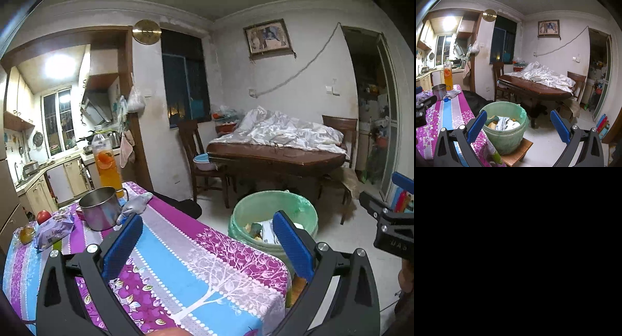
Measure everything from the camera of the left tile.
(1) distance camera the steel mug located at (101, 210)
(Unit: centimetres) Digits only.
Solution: 36.6
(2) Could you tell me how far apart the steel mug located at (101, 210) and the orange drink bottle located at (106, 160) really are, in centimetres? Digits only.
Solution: 22.2
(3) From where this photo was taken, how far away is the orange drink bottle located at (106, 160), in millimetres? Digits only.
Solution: 509
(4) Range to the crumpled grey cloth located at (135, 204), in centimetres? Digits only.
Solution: 45.1
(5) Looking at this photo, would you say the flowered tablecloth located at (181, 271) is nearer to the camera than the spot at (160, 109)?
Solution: yes
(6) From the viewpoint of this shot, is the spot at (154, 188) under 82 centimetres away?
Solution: no
